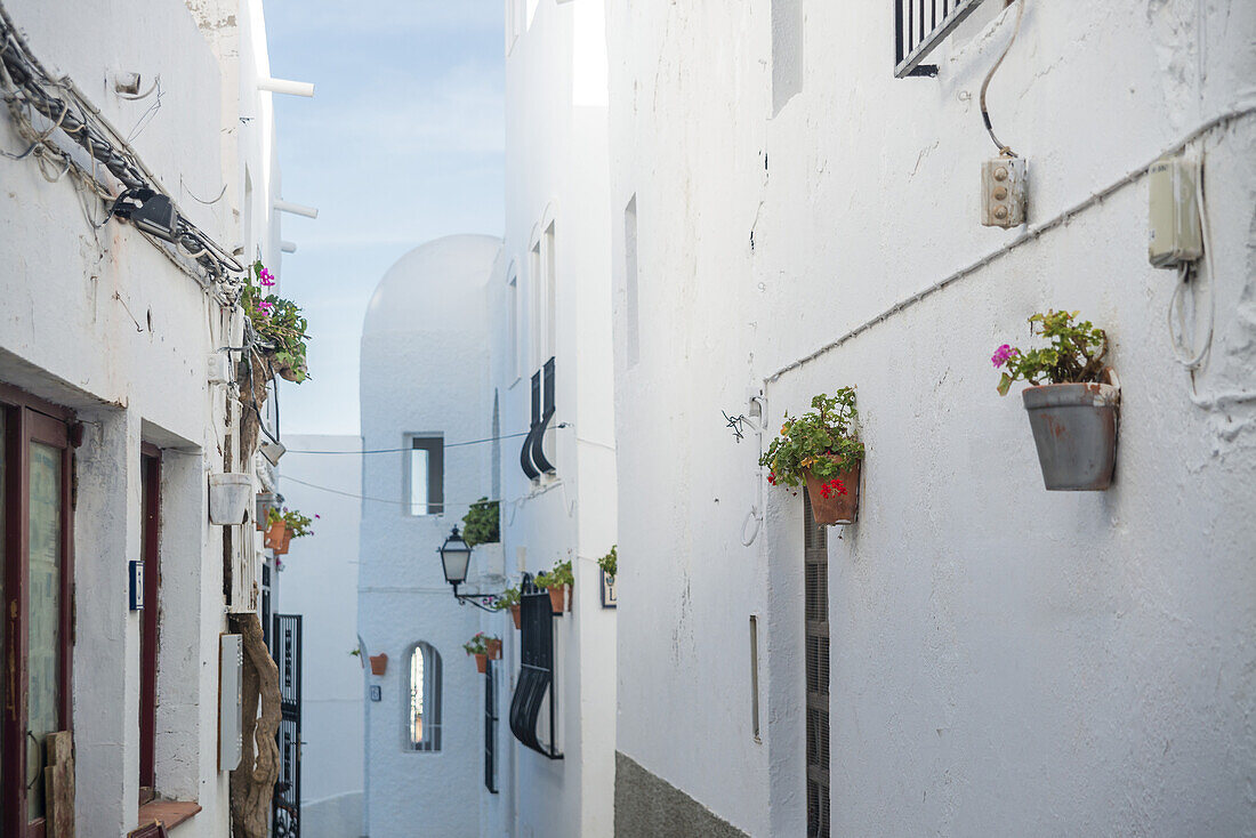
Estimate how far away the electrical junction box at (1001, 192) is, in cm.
385.4
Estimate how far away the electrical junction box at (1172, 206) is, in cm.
302.3
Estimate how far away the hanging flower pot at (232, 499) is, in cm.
773.0
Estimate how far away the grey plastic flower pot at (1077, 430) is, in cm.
335.2
